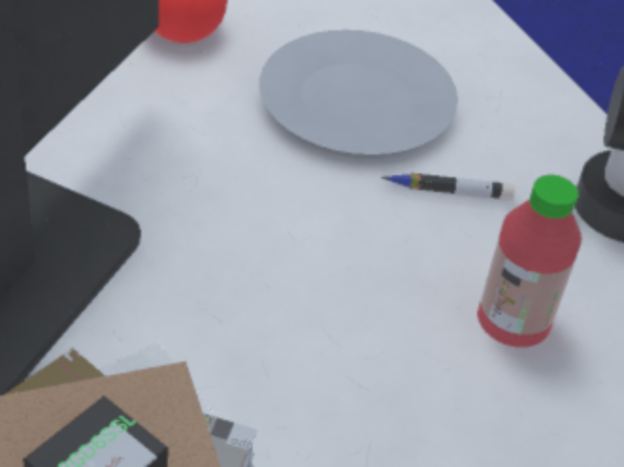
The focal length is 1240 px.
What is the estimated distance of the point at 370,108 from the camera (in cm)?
109.5

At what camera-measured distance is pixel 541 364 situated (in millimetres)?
911

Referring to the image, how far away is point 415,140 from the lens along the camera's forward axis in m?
1.05

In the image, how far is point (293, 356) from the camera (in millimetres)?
892

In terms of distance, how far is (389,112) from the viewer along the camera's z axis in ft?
3.59

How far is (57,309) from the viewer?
2.914 feet
